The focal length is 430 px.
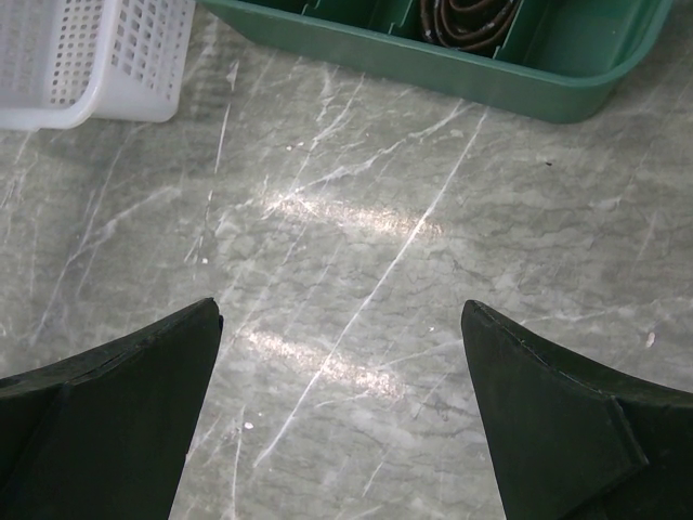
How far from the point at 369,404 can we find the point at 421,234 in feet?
0.422

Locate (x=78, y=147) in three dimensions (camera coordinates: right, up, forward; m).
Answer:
(-0.285, 0.113, 0.435)

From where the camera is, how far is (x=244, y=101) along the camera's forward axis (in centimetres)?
36.1

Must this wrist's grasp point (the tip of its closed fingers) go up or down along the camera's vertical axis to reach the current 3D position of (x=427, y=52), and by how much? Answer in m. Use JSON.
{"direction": "up", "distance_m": 0.126}

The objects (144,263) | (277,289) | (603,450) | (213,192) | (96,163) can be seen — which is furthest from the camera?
(96,163)

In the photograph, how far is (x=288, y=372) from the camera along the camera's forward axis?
33.4cm

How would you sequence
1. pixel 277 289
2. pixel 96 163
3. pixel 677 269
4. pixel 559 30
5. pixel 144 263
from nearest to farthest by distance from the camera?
pixel 677 269 → pixel 559 30 → pixel 277 289 → pixel 144 263 → pixel 96 163

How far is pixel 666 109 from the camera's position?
0.250 meters

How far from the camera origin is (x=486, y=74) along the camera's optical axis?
222 millimetres

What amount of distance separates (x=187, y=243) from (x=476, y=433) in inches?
11.03

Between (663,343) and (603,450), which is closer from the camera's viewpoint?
(603,450)

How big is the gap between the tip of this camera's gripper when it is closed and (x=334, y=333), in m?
0.177

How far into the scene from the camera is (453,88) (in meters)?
0.276

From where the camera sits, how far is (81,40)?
1.412 feet

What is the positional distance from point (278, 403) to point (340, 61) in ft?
0.876

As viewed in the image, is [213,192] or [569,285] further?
[213,192]

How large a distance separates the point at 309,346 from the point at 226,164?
170 millimetres

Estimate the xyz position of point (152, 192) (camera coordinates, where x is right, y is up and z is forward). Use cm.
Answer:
(-18.9, 6.1, 39.5)

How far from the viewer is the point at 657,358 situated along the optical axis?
0.808 feet

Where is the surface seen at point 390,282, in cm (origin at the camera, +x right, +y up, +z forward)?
(2.6, -1.8, 30.7)

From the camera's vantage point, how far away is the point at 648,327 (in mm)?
249

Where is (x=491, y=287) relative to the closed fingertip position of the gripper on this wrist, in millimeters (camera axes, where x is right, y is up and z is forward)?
(96, -1, 133)

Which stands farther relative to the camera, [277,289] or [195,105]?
[195,105]

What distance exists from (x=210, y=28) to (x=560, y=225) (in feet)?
1.107

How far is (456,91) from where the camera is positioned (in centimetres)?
28.0

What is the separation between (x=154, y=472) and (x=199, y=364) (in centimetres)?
3.4

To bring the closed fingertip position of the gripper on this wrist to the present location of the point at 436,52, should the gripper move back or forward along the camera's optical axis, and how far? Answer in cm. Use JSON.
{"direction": "forward", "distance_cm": 6.8}
